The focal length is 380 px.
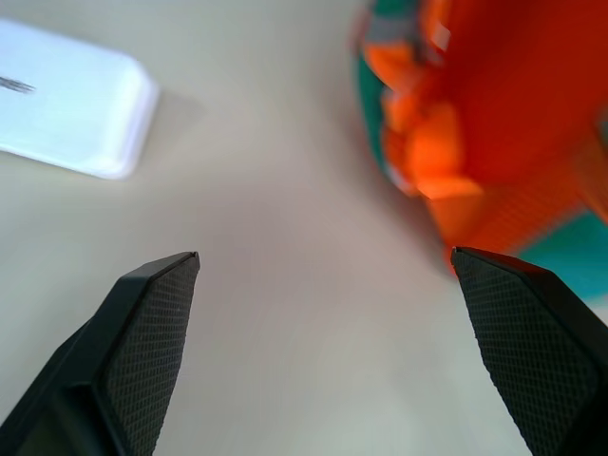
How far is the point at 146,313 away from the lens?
0.070 meters

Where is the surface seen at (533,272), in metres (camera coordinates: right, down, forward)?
(0.046, 0.009, 0.073)

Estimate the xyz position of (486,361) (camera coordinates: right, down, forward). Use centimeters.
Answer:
(4.3, 3.1, 8.6)

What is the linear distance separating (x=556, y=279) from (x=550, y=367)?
1.7 cm

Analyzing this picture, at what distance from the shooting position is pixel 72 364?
58mm

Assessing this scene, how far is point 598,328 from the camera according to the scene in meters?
0.061

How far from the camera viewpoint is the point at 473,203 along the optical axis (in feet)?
0.527

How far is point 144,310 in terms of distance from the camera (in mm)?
69

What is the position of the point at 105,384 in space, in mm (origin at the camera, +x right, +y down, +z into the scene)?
(-29, 24, 56)

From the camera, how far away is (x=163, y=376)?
0.076 meters

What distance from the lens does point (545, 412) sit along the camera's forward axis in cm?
6.6

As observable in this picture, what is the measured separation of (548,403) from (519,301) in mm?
18

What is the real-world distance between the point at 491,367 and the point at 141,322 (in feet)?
0.246

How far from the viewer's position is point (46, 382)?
0.056 metres

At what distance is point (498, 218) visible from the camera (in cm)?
15.2

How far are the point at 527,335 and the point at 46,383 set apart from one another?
0.274 ft
